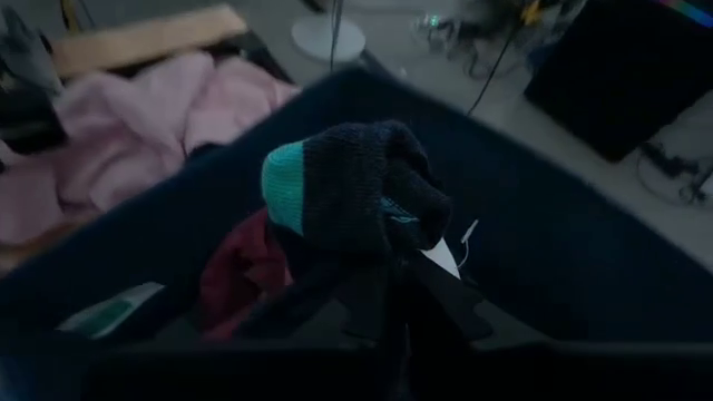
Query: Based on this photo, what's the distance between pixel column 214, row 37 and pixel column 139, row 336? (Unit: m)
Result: 0.56 meters
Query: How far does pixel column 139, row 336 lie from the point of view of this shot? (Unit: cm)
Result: 24 centimeters
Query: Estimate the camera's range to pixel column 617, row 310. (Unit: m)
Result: 0.28 meters
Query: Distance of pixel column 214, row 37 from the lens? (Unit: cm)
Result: 64 centimeters
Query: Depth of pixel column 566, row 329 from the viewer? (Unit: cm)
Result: 31 centimeters
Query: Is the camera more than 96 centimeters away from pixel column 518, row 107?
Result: Yes
